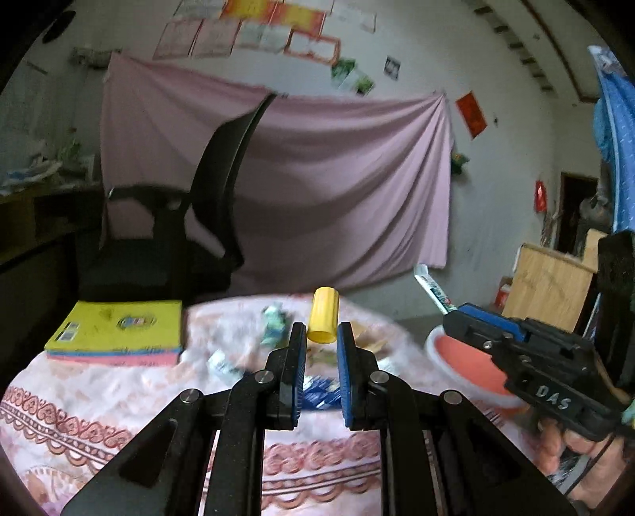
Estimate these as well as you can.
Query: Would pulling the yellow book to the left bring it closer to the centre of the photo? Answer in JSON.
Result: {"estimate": "no"}
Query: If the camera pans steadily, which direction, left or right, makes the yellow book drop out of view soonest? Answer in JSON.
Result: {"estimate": "right"}
